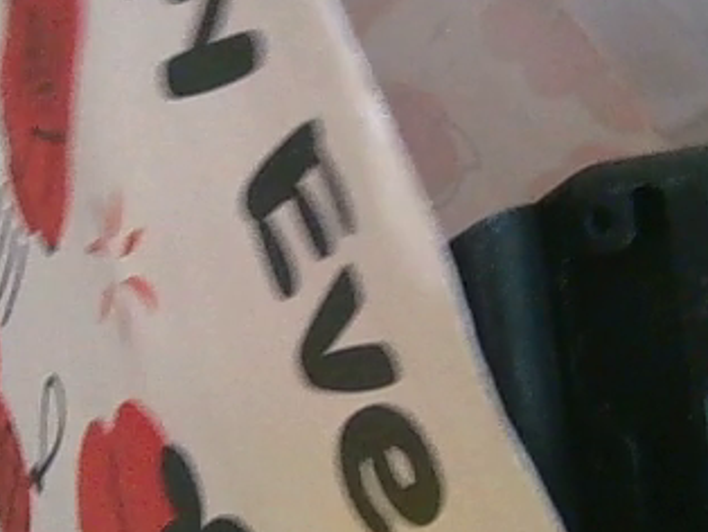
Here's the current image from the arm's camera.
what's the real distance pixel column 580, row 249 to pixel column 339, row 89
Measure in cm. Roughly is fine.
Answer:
3 cm
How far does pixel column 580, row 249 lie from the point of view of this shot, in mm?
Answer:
95 mm
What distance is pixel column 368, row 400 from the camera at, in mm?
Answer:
98 mm
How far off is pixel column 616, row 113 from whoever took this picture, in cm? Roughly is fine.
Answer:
21 cm
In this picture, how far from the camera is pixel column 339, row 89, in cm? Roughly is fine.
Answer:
10 cm
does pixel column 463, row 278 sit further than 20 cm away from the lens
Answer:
no
